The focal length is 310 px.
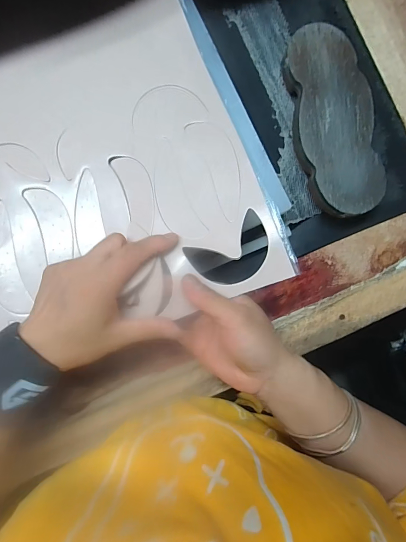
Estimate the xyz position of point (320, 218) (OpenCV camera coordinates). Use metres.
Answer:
(0.125, -0.056, 0.330)

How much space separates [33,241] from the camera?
0.900 feet

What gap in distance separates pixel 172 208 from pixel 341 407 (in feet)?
0.696

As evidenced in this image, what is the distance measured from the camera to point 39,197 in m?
0.275

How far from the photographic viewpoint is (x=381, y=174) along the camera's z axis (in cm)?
31.1

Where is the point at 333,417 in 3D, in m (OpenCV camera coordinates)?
(0.102, 0.115, 0.243)

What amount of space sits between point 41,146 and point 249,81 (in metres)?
0.219

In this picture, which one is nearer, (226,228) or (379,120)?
(226,228)

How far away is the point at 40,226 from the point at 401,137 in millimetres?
382

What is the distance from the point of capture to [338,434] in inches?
9.59

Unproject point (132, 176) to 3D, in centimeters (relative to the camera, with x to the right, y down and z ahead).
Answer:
(-6.3, -8.3, 27.6)

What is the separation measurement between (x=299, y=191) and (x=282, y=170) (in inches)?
1.14

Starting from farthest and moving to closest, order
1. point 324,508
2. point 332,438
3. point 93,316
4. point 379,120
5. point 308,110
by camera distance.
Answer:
1. point 379,120
2. point 308,110
3. point 332,438
4. point 93,316
5. point 324,508

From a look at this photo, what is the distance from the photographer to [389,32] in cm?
35.9

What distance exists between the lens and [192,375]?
0.307 m

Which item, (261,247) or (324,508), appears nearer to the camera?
(324,508)

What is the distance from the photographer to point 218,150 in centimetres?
27.3

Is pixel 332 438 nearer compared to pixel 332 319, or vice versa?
pixel 332 438

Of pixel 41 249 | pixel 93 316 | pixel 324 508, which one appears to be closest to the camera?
pixel 324 508

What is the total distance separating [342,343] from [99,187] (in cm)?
116.9

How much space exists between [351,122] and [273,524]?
33.8 cm

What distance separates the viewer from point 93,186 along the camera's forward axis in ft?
0.913

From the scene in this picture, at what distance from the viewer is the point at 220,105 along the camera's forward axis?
0.913 feet
